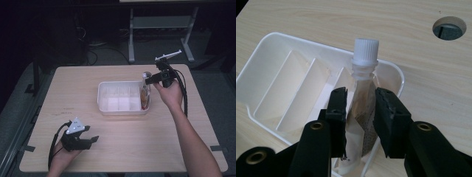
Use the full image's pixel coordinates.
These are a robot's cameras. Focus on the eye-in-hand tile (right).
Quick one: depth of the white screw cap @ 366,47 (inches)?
roughly 3.5 inches

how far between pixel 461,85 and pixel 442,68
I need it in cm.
roughly 3.5 centimeters

